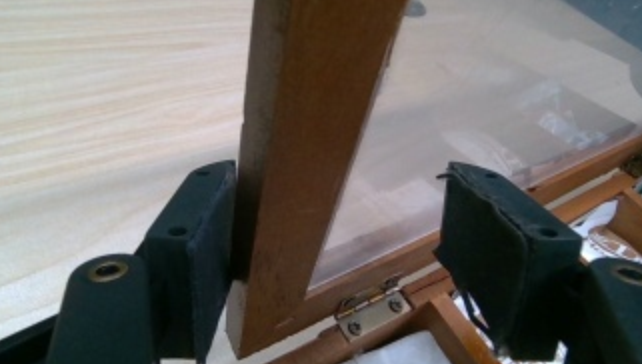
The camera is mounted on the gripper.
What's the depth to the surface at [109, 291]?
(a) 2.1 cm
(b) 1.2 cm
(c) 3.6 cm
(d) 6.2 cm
(d) 6.2 cm
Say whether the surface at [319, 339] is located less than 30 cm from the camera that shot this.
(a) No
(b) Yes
(b) Yes
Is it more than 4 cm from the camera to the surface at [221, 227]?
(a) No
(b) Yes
(b) Yes
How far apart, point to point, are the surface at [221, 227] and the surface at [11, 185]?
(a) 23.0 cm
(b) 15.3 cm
(b) 15.3 cm
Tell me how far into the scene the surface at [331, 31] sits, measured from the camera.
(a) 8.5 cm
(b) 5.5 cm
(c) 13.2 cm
(b) 5.5 cm
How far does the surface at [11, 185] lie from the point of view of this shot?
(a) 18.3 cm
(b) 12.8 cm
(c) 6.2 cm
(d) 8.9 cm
(a) 18.3 cm
